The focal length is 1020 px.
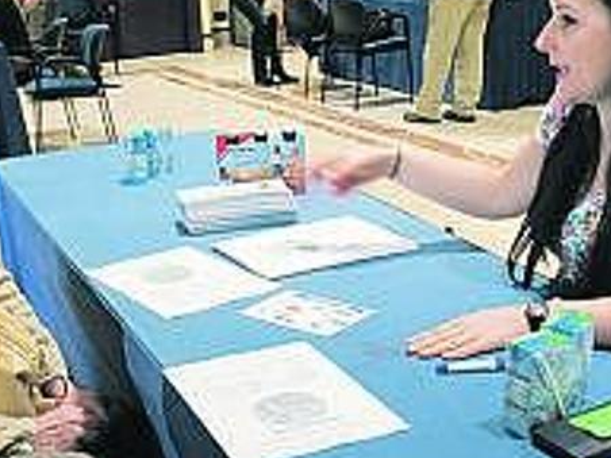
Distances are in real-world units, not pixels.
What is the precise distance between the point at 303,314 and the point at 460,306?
10.1 inches

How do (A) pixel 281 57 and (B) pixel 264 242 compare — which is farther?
(A) pixel 281 57

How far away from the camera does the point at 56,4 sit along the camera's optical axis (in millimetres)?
7798

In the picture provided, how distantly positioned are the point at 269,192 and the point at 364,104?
5.41m

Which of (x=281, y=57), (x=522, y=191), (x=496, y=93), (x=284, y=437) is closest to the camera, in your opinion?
(x=284, y=437)

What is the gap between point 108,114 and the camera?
7244mm

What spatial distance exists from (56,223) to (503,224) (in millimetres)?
2534

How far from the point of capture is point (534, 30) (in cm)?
684

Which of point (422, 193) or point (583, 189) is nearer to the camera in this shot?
point (583, 189)

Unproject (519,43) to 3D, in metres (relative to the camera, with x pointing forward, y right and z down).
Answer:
(6.81, 1.40, -1.21)

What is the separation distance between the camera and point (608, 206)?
5.69 ft

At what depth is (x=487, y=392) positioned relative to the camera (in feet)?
4.53

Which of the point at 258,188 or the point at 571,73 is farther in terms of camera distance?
the point at 258,188

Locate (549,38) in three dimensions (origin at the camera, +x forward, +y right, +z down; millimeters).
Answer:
(1778, 415, -325)

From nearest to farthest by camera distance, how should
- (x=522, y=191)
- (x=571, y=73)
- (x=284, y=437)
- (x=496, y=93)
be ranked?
(x=284, y=437) → (x=571, y=73) → (x=522, y=191) → (x=496, y=93)

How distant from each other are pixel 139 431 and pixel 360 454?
735 mm

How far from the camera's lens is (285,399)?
1372mm

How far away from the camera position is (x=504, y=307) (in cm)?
165

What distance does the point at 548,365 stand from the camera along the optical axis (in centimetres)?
125

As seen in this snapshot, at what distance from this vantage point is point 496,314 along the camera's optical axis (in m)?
1.53

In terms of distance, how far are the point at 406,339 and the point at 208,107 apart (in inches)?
248

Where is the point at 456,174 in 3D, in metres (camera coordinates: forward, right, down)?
(2.17, 0.32, -0.11)

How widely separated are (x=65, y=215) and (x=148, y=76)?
738cm
